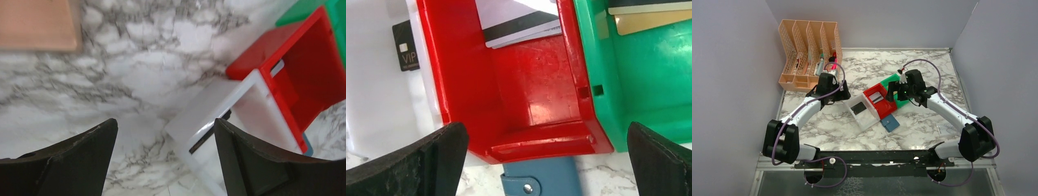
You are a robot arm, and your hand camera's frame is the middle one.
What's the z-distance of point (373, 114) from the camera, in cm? 30.6 centimetres
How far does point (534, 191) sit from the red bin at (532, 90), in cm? 9.7 centimetres
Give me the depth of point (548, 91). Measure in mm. 267 millimetres
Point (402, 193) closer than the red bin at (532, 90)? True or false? true
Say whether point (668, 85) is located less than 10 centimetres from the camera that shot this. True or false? false
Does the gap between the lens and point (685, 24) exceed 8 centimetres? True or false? true
